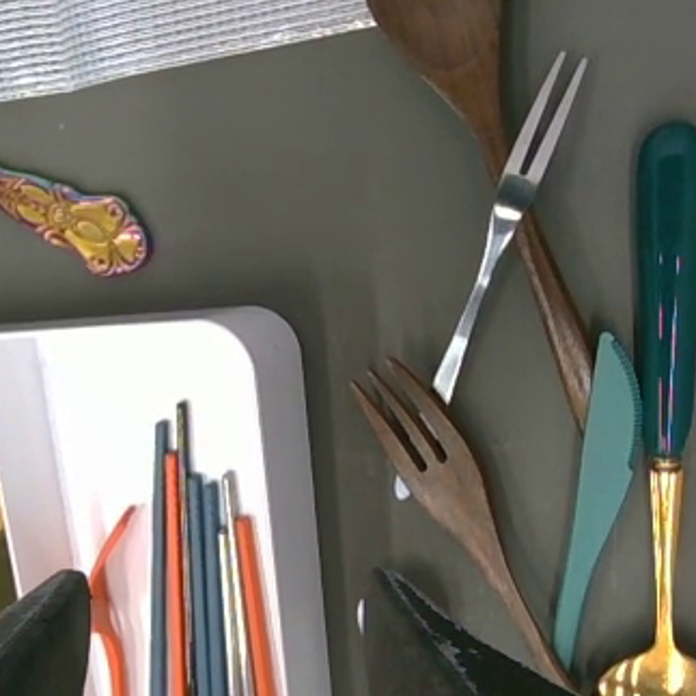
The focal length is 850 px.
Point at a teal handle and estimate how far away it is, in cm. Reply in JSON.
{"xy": [673, 149], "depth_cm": 20.3}
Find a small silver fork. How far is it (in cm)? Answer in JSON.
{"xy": [526, 166], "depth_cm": 22.0}
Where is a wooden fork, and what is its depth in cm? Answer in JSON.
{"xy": [429, 453], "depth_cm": 24.9}
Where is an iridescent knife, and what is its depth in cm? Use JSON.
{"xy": [89, 225], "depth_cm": 28.1}
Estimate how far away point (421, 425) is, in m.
0.25
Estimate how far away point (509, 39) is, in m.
0.22
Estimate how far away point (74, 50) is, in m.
0.27
